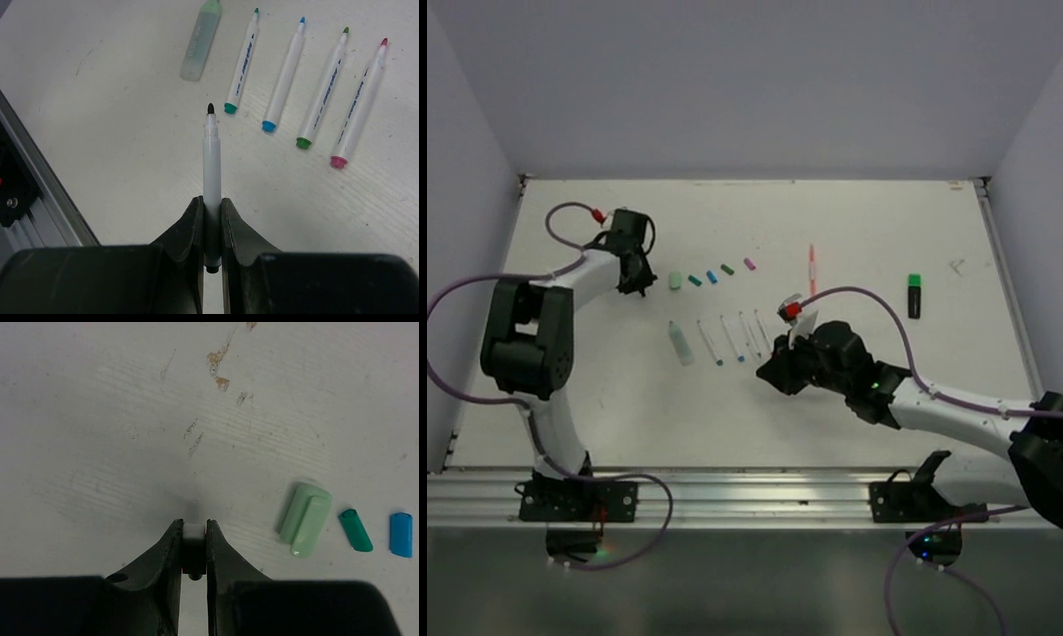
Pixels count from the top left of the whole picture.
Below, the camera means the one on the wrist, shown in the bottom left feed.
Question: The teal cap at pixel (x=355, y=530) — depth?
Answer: About 173 millimetres

